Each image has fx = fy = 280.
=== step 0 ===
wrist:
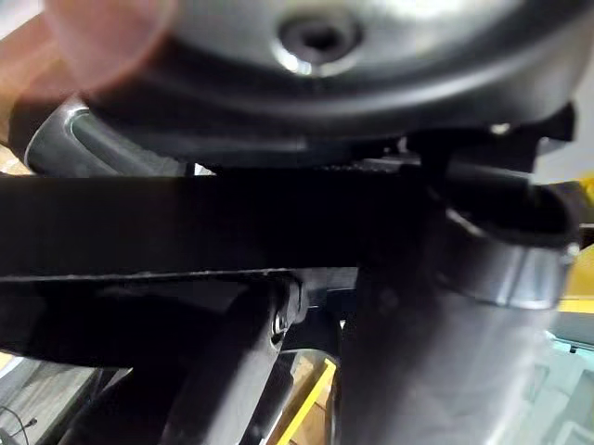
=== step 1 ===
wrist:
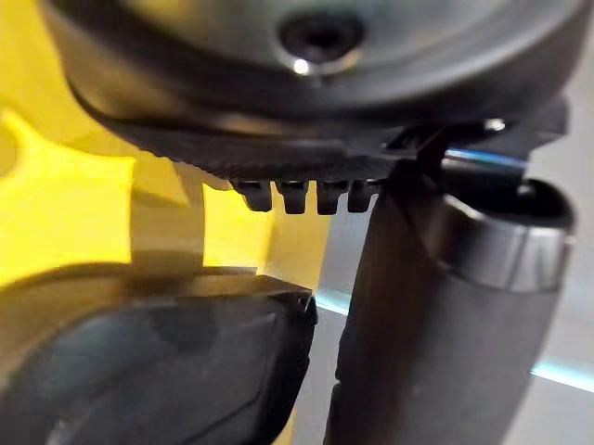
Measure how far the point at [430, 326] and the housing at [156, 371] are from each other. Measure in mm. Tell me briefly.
They're about 104mm apart.
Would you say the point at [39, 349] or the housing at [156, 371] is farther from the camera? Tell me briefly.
Farther: the housing at [156, 371]
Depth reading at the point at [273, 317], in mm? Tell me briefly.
Its depth is about 159mm.
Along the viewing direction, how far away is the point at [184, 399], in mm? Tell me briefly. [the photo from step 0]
Somewhere near 81mm.
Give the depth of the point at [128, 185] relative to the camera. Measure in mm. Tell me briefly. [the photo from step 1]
About 115mm.
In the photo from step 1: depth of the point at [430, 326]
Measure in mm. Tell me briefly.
That's 44mm.
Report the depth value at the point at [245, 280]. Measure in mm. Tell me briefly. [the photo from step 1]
Somewhere near 157mm.
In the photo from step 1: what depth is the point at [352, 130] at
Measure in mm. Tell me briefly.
Looks like 48mm.
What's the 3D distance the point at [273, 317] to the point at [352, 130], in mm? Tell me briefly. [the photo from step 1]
About 131mm.
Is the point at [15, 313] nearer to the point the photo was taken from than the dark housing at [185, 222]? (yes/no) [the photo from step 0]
No
